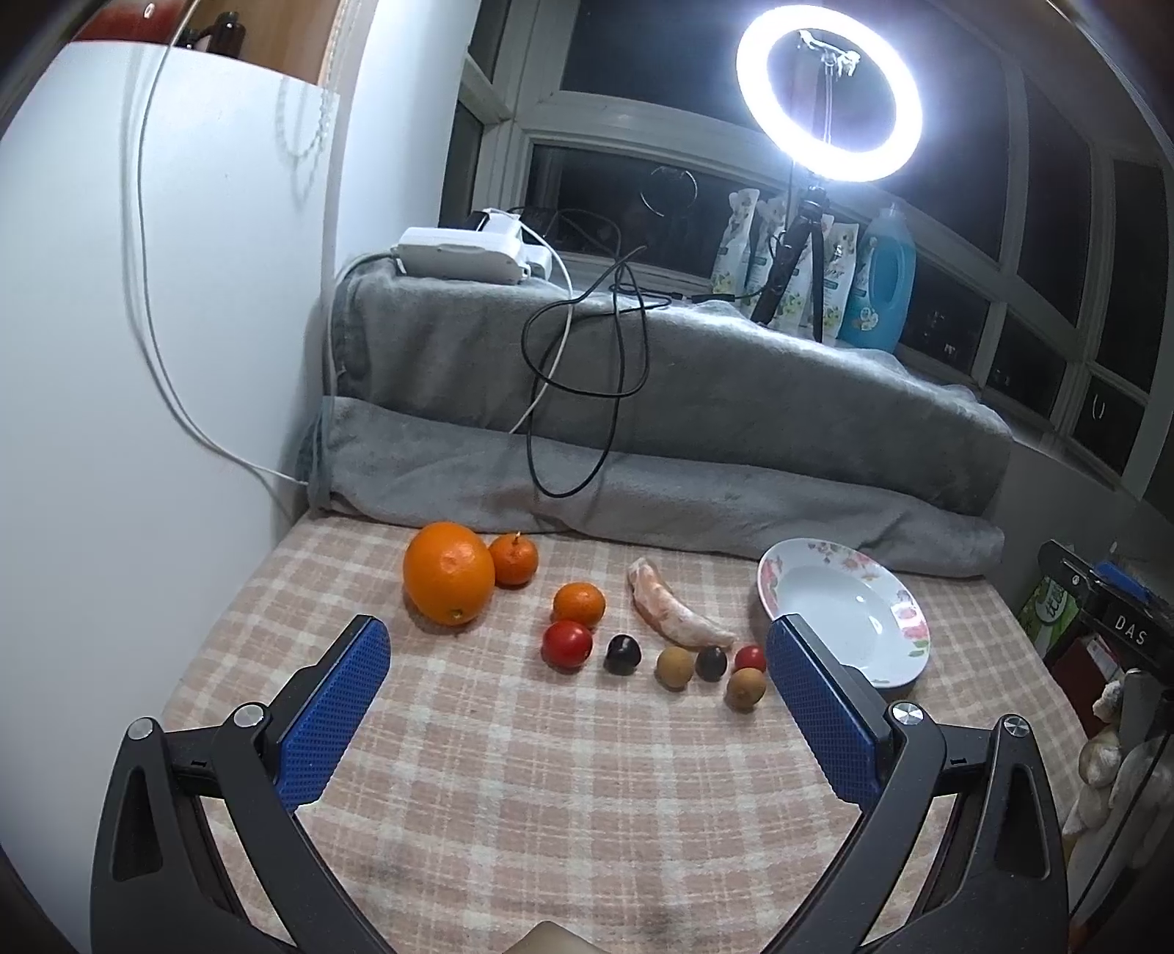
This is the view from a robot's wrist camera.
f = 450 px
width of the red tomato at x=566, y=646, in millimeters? About 33mm
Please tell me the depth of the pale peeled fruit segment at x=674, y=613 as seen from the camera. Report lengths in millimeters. About 310mm
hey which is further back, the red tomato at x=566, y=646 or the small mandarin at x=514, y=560 The small mandarin
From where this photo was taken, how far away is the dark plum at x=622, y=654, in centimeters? About 28cm
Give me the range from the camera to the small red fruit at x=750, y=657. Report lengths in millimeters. About 284mm
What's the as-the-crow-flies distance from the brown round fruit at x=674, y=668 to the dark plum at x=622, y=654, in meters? About 0.04m
